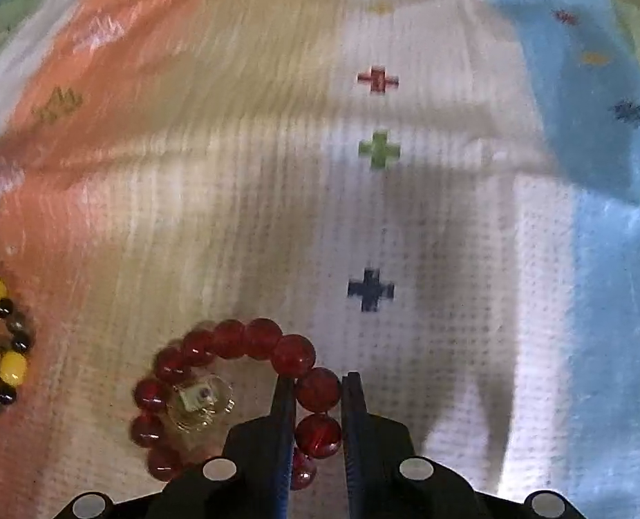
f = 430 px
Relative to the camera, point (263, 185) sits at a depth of 167 mm.
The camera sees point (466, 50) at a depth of 205 mm.
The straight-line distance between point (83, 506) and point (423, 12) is 275 mm.
